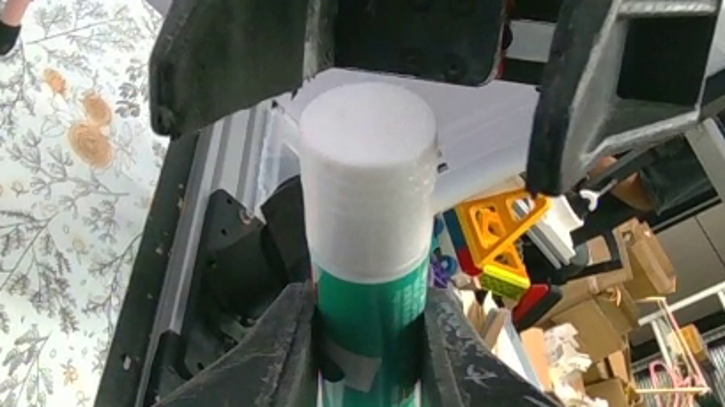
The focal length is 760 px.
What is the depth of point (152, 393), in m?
0.51
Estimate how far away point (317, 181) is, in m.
0.10
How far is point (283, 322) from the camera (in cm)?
11.9
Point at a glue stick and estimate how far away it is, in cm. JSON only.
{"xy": [366, 121], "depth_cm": 10.5}
